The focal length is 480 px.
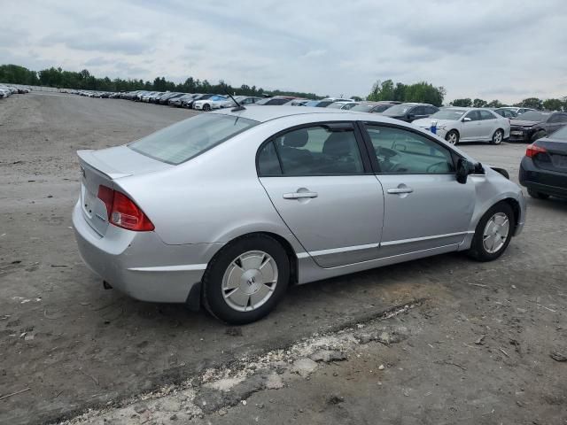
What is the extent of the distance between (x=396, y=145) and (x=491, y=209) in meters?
1.42

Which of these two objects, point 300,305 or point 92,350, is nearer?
point 92,350

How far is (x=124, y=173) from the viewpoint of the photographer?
10.4 feet

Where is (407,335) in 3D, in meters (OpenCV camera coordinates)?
(0.91, 0.90, 3.51)

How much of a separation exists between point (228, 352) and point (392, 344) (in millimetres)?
1147

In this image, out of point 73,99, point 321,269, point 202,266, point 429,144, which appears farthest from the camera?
point 73,99

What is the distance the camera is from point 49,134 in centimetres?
1597

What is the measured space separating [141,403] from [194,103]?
4410cm

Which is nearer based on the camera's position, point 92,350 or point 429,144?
point 92,350

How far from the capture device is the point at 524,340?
352cm

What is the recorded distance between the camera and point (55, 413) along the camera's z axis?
99.4 inches

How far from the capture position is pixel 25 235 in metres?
5.20

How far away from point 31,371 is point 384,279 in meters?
2.98

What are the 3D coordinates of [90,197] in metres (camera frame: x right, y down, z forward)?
(-1.40, -0.11, 3.49)

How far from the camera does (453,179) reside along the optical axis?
15.0 ft

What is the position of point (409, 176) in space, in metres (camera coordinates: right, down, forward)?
(1.12, -0.32, 4.24)

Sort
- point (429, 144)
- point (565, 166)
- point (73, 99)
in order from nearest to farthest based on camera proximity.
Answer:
point (429, 144) → point (565, 166) → point (73, 99)

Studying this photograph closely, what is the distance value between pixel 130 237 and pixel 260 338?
1132mm

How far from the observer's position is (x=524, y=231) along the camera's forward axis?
6480 mm

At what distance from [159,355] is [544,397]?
239 cm

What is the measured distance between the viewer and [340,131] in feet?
13.1

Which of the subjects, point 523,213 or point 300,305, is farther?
point 523,213

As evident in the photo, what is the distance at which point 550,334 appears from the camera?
3.63 meters
